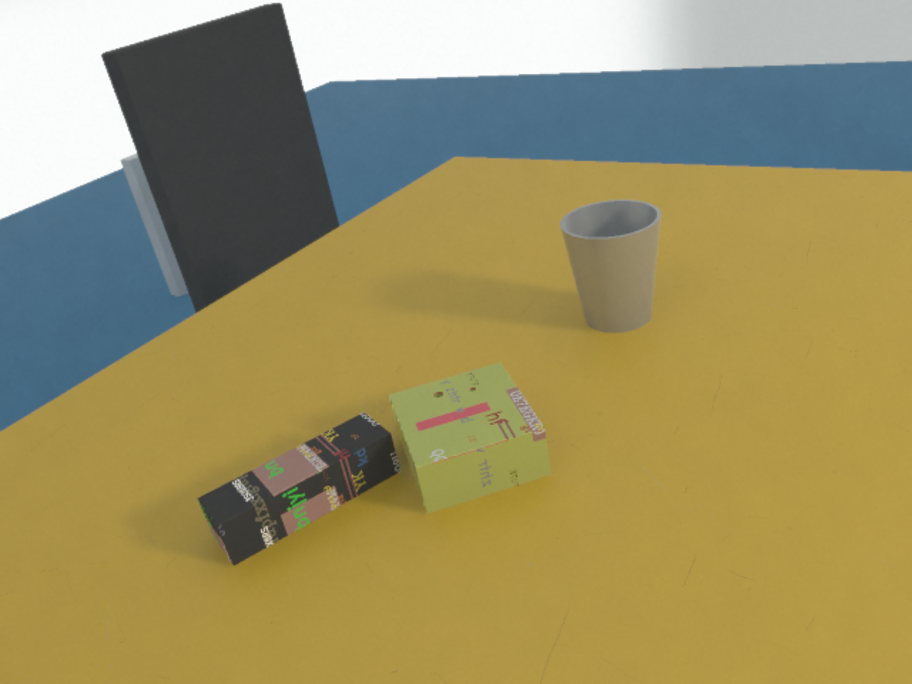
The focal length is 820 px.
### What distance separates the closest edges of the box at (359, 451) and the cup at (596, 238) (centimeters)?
22

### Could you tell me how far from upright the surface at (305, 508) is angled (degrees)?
0

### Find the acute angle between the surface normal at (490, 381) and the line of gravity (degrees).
0

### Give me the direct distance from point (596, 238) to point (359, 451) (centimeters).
25

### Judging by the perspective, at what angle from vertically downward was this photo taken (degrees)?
61

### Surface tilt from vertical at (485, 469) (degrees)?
0

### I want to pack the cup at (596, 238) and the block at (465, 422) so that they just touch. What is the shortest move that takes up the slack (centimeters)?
12

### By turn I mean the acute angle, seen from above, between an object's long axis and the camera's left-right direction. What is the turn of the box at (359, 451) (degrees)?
35

